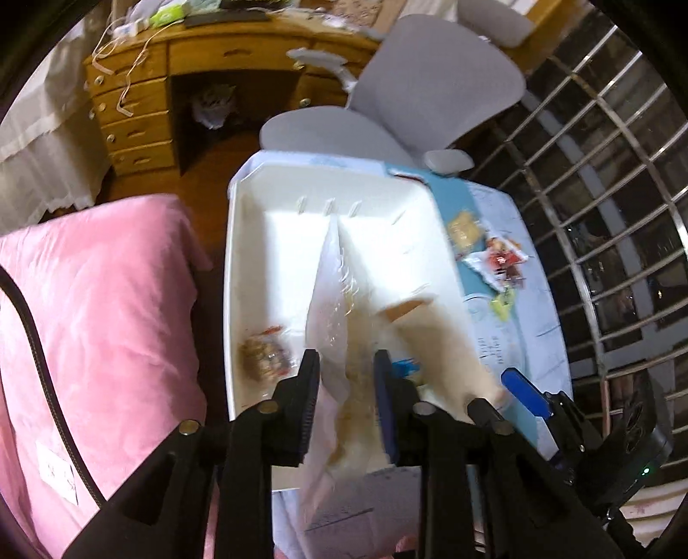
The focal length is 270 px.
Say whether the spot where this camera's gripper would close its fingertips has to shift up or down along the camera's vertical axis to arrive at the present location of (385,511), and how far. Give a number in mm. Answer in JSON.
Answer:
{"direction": "down", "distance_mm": 240}

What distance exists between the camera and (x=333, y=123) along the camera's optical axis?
755 mm

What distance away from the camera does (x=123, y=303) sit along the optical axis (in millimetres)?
327

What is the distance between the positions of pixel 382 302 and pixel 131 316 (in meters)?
0.397

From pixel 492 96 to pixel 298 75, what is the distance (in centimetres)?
67.0

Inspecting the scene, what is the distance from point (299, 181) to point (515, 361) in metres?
0.459

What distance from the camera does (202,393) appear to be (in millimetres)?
447

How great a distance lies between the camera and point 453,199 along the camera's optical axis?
0.490 metres

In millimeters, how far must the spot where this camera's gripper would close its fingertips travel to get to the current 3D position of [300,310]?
184

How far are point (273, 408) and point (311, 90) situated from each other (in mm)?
1087

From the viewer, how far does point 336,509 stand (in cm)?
23.1

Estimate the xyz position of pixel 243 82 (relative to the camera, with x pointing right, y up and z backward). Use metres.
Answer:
(-0.514, 1.085, -0.988)

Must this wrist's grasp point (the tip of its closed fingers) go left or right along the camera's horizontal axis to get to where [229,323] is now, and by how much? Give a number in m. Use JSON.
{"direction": "left", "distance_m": 0.089}

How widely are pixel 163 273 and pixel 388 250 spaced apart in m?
0.388

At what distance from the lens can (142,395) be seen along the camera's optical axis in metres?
0.304

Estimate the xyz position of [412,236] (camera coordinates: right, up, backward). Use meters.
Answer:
(0.100, 0.079, -0.364)

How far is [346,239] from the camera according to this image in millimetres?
362

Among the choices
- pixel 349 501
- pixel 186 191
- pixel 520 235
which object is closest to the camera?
pixel 349 501

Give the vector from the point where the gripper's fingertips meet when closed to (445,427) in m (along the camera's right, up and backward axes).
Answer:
(0.031, -0.005, 0.064)

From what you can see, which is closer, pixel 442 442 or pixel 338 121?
pixel 442 442

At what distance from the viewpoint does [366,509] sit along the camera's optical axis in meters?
0.239

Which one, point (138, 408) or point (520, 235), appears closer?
point (138, 408)

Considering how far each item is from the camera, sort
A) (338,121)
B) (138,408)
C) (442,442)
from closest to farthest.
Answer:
(442,442) → (138,408) → (338,121)

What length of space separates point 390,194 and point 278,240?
162 mm

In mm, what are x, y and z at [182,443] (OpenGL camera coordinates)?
(-47, -44, -57)

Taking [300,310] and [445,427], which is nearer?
[445,427]

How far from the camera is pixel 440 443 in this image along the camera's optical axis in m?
0.060
